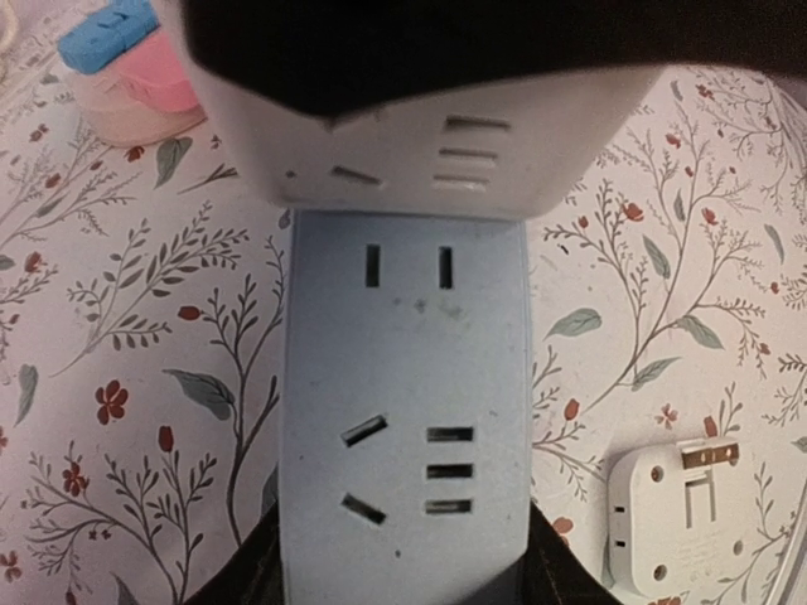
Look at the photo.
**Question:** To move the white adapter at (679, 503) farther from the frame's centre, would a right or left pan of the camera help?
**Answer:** left

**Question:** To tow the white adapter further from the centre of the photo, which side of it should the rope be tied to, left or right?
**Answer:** right

